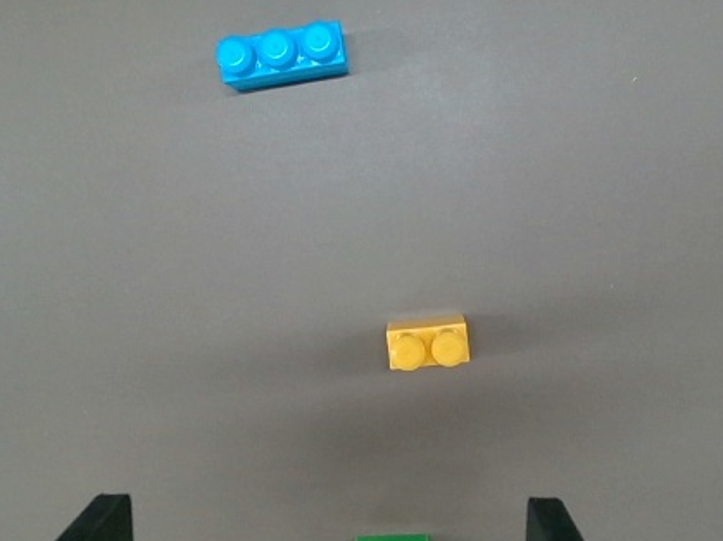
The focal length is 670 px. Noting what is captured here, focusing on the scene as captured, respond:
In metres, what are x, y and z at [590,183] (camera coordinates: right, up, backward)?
(0.185, 0.070, -0.534)

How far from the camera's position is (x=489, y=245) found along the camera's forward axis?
0.544m

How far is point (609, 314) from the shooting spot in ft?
1.786

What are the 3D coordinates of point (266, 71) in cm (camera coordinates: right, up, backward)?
(-7.1, 15.1, -50.4)

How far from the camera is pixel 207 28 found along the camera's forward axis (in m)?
0.537

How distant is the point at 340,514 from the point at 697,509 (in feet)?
0.994

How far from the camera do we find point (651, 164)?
0.530 metres

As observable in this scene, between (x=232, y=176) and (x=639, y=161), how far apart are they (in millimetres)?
330

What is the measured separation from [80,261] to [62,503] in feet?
0.708

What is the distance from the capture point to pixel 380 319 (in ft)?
1.823

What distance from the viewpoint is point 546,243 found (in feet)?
1.775

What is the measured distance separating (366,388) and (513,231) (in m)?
0.178

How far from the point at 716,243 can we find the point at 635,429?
16.7 cm

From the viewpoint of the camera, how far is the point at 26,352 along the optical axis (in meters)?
0.576

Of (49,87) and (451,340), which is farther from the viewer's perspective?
(49,87)

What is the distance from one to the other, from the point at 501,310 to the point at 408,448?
141 mm

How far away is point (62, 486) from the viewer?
588 mm

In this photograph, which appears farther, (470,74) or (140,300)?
(140,300)

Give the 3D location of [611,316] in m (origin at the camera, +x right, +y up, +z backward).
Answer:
(0.206, -0.037, -0.545)

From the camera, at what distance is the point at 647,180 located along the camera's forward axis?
20.91 inches
